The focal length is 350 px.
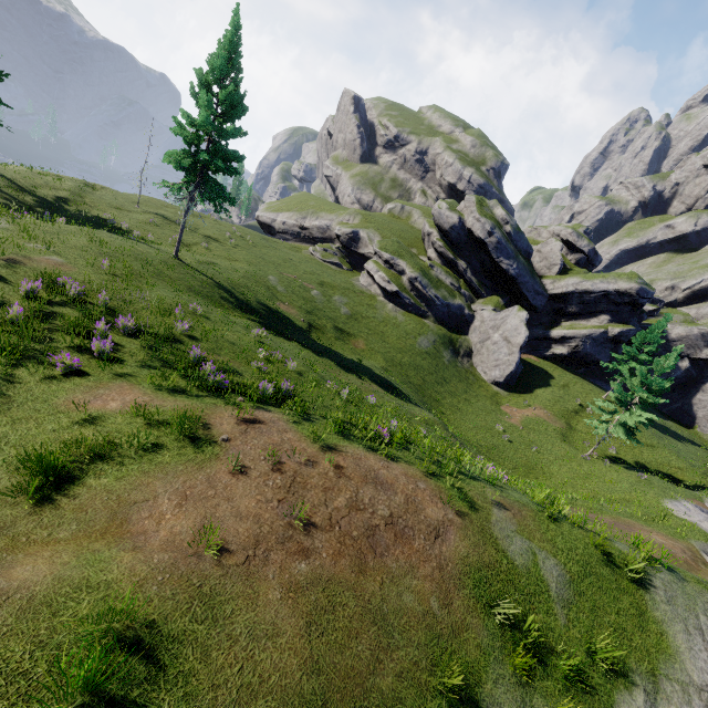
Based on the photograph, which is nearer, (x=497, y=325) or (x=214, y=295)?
(x=214, y=295)

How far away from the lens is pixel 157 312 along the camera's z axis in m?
16.0

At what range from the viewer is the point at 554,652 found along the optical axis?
27.1ft

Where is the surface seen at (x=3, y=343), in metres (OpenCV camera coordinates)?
(-10.14, -0.30, 10.25)

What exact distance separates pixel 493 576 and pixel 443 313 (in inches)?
1449

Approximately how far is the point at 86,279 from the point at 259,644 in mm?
17328

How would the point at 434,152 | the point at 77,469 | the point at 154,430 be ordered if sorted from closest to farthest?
the point at 77,469 < the point at 154,430 < the point at 434,152

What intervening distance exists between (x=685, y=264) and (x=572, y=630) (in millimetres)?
69285

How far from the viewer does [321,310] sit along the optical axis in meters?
33.9

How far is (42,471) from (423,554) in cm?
850

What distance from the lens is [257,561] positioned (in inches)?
269

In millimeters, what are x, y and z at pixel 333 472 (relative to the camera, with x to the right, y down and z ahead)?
(-556, 3233, 9625)

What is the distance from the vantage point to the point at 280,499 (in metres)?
8.35

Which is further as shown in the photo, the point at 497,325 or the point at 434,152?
the point at 434,152

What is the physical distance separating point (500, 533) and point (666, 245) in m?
84.3

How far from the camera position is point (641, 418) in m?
26.7

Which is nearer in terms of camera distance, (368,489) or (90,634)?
(90,634)

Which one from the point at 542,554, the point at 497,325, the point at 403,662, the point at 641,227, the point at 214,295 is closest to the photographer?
the point at 403,662

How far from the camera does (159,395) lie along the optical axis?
412 inches

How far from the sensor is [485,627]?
8.07 metres

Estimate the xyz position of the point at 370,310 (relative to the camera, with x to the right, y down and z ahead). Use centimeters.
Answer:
(178, -485, 3928)

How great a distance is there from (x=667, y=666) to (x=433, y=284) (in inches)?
1483

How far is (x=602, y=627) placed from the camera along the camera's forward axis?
9141 mm
